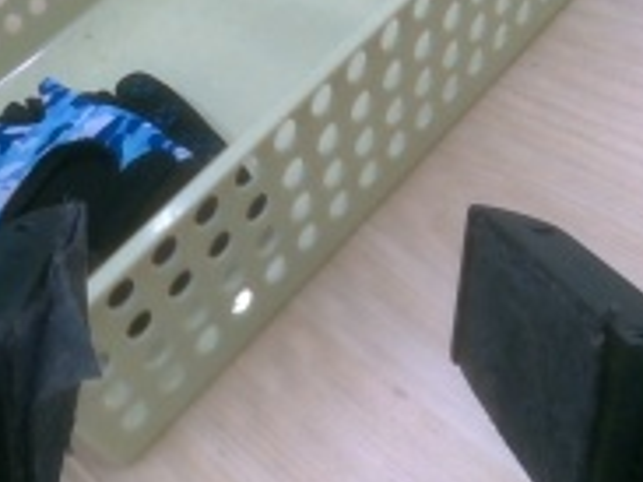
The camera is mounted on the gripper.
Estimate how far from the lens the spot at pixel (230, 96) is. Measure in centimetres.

31.3 cm

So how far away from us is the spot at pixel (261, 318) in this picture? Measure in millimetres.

243 mm

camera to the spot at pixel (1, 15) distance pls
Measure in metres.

0.326 m

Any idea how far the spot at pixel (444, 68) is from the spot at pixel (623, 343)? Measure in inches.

7.4 in

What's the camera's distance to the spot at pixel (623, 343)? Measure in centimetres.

7.4 cm

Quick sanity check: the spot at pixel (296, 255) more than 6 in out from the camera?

Yes

